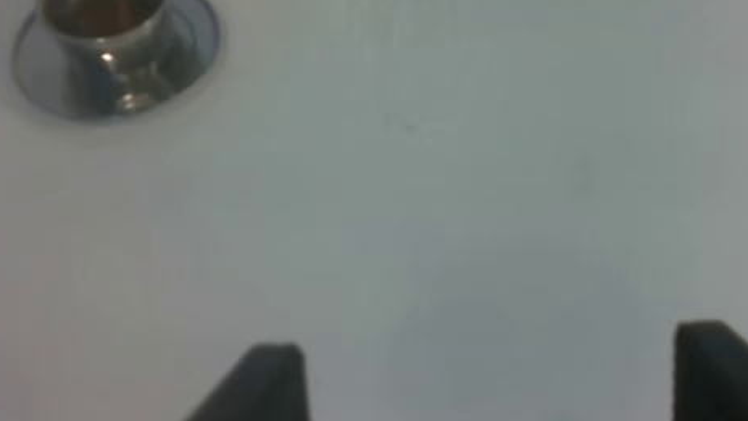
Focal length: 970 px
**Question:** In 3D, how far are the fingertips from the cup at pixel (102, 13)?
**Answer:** 0.37m away.

